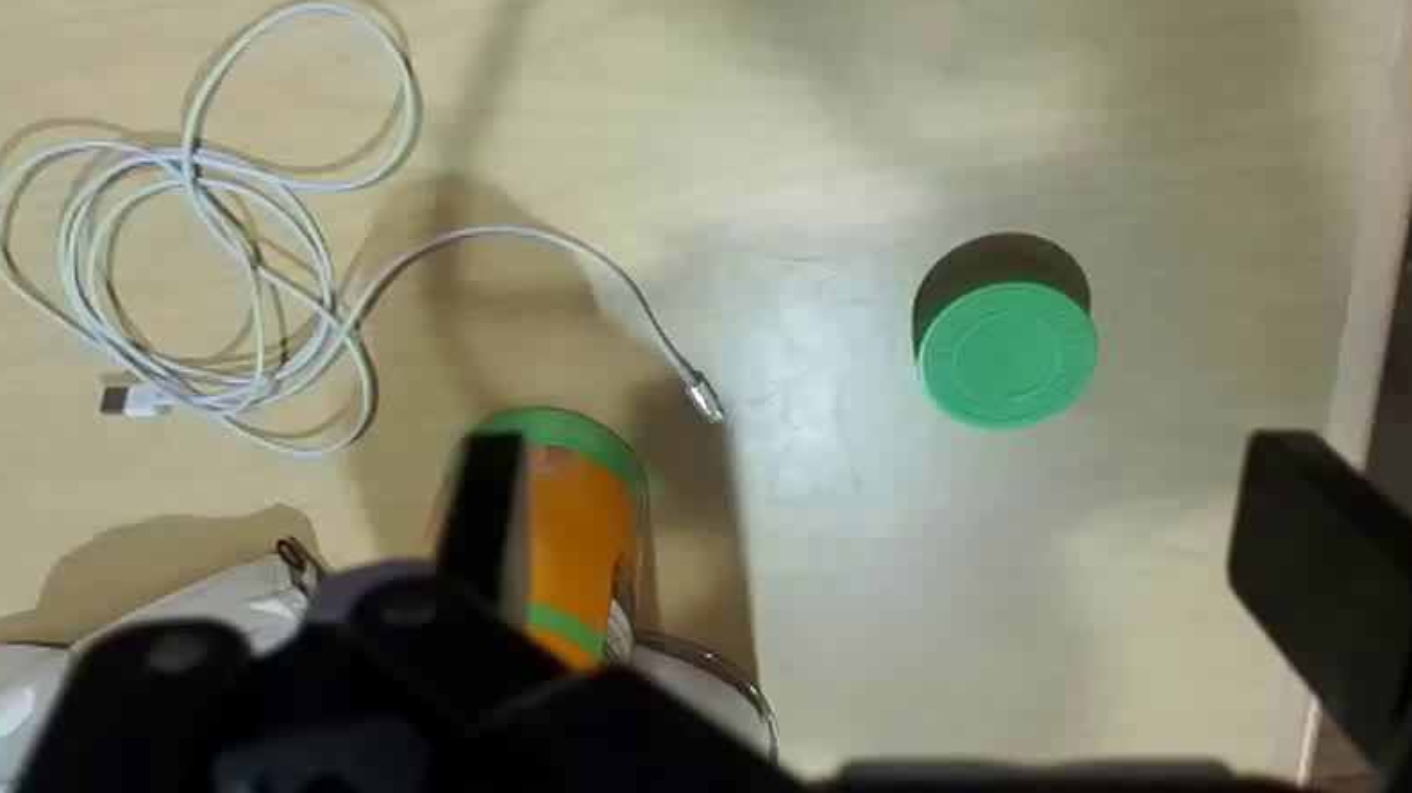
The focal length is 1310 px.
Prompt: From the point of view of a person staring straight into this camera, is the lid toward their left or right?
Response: Left.

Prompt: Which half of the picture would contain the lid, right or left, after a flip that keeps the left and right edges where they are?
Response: Right.

